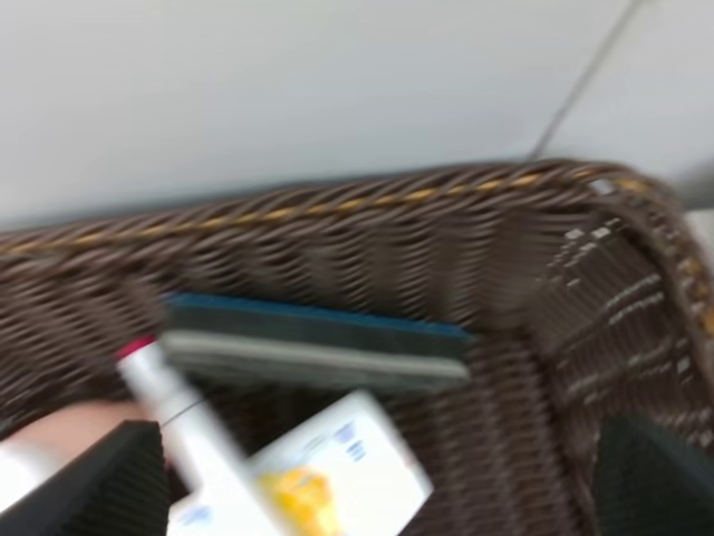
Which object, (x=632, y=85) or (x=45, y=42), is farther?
(x=632, y=85)

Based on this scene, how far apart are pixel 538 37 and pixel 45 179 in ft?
0.683

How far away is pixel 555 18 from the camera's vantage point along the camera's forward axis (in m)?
0.248

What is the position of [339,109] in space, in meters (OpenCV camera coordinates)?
(-0.009, -0.066, 0.277)

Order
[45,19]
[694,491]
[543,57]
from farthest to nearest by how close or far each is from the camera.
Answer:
[543,57]
[45,19]
[694,491]

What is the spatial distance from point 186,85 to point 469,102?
113 millimetres

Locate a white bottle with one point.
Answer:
(334,468)

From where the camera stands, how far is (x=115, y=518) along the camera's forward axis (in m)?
0.100

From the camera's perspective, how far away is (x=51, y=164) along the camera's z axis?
282 millimetres

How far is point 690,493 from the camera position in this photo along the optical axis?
0.300ft

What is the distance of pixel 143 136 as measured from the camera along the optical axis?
0.903 feet

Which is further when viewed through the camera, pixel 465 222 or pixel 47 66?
pixel 465 222

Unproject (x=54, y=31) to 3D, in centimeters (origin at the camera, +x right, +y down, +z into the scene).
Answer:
(-10.2, -7.9, 22.6)

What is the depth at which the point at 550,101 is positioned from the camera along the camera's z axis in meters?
0.288

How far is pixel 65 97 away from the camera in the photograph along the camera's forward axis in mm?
252

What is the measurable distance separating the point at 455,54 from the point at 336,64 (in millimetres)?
45

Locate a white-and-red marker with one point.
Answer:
(179, 407)

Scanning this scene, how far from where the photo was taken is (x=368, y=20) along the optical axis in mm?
239

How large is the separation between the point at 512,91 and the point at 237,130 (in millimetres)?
114
